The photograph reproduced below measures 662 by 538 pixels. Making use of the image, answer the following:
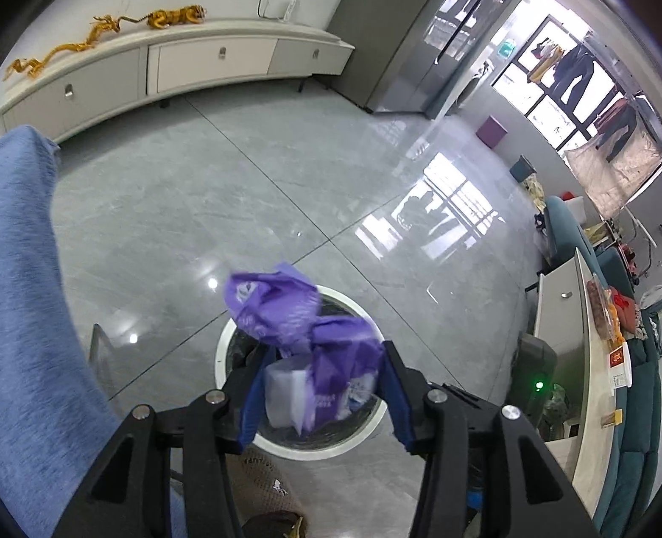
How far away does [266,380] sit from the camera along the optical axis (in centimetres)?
9.9

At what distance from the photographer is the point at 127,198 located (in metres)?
0.599

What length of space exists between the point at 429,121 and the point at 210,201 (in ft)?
6.934

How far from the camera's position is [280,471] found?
414 millimetres

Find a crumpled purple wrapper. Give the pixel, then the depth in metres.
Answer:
(304,332), 0.101 metres

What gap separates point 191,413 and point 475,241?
138.4cm

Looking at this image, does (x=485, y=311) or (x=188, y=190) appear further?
(x=485, y=311)

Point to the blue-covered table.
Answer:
(29, 289)

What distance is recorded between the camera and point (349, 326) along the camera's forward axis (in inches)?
4.15

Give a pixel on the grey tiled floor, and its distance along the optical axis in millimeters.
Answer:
(244,196), 768 millimeters

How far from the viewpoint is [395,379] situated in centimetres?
9.3

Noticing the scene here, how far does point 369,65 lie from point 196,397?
177.5 cm

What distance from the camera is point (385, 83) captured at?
1265 mm

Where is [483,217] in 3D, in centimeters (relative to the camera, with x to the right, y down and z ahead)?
(93.7, -32.2, 138.4)

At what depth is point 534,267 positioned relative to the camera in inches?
57.38

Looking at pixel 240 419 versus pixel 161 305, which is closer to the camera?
pixel 240 419

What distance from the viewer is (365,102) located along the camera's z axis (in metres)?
1.402

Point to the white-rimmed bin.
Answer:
(223, 344)

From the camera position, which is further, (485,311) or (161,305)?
(485,311)

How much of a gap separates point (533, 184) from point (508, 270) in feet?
7.330

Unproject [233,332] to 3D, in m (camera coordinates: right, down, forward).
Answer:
(-0.125, 0.081, 0.312)
